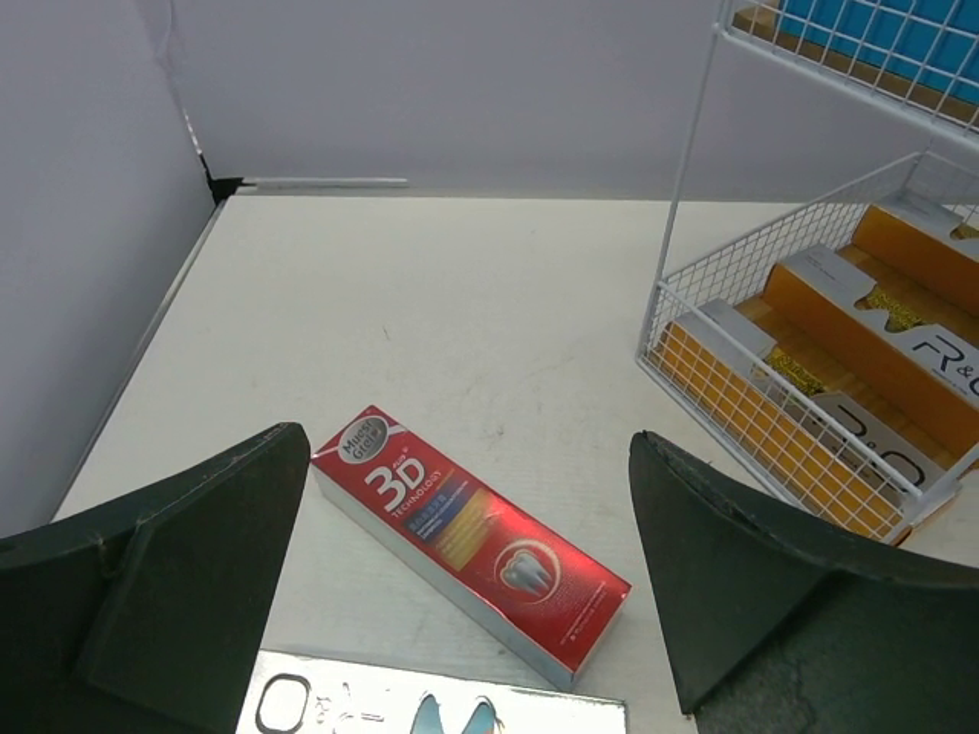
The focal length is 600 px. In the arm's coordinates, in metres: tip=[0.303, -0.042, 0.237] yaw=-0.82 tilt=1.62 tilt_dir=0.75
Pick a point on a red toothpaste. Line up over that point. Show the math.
Red toothpaste: at (539, 595)
Going straight down, the gripper lands at: (482, 688)
Gap right in the image ≈ 0.029 m
Gap up in the image ≈ 0.034 m
Image right, in the arm's axes = (cos(yaw), sin(yaw)) = (cos(-0.82), sin(-0.82)) = (0.682, -0.731)
Image up, in the arm's axes = (-sin(yaw), cos(yaw)) = (0.731, 0.682)
Move = gap right × image right + gap up × image up = 0.029 × (0.682, -0.731) + 0.034 × (0.731, 0.682) = (0.045, 0.002) m
Target = tip + move = (0.303, -0.042) + (0.045, 0.002) = (0.348, -0.040) m
Distance to move = √(0.045² + 0.002²) = 0.045 m
Lined up to begin with (within 0.02 m)? 0.045 ≥ 0.02, so no
